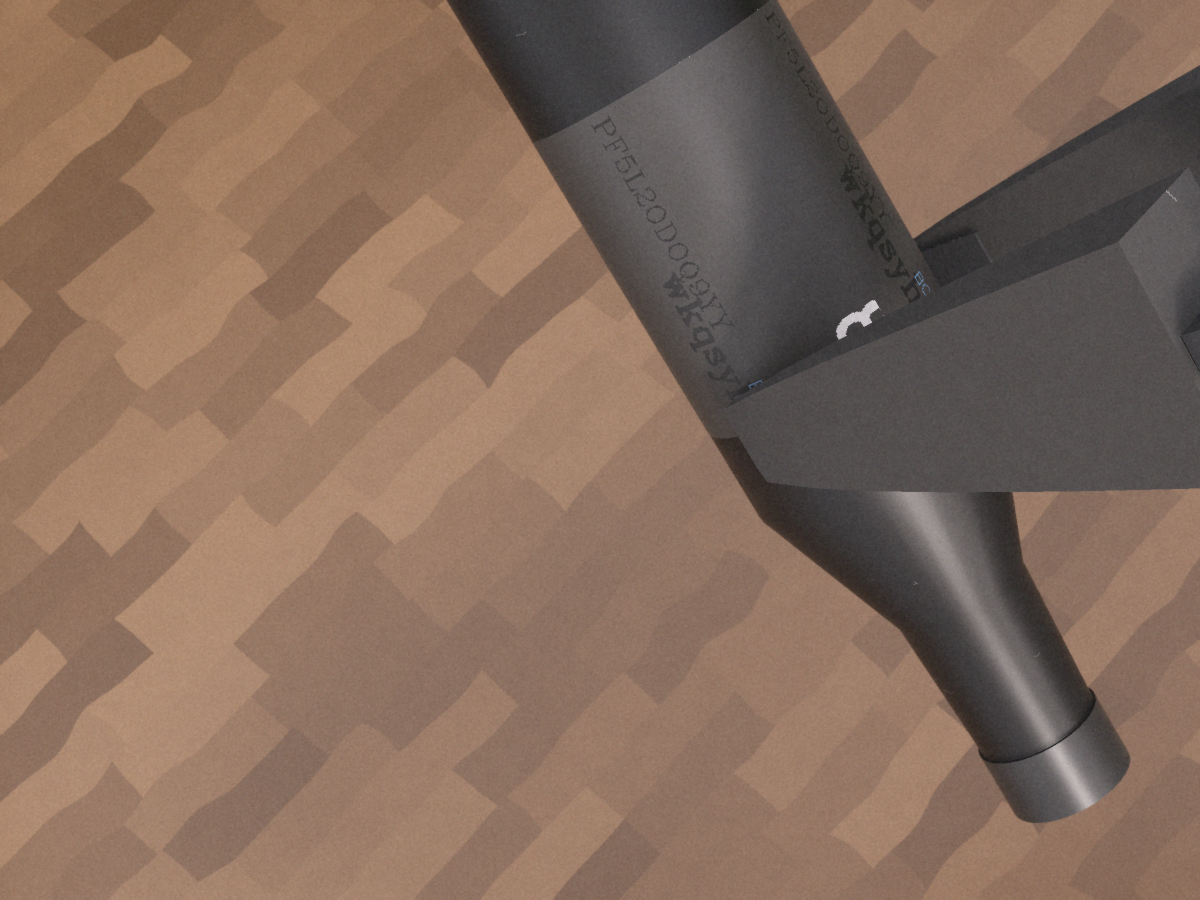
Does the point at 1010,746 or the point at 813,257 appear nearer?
the point at 813,257

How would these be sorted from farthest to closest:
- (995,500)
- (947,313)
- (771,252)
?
(995,500), (771,252), (947,313)

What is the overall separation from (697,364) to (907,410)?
0.213 ft

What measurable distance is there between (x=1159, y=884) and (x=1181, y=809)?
0.060m

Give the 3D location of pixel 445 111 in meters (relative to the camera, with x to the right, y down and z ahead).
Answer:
(-0.130, -0.285, 1.744)

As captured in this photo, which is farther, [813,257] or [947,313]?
[813,257]

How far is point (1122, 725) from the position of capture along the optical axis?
1.571 metres

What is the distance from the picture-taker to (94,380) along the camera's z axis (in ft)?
5.441

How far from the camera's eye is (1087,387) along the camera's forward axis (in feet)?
1.139

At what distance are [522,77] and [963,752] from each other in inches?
47.80

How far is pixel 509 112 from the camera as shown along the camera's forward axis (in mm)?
1745

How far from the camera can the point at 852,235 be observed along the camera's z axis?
1.399 ft

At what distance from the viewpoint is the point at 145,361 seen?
1.665 m

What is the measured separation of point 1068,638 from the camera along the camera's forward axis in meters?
1.594

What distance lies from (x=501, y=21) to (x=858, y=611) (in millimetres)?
1220

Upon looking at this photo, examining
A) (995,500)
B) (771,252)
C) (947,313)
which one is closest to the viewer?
(947,313)

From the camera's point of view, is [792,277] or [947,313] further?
[792,277]

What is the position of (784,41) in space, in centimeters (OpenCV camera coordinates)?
(3.8, -8.4, 42.6)

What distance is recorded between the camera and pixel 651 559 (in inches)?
63.47

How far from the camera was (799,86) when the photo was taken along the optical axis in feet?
1.395

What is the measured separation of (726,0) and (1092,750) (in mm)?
186

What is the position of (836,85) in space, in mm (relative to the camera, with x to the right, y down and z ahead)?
(201, -309, 1757)

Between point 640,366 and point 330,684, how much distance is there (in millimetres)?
354
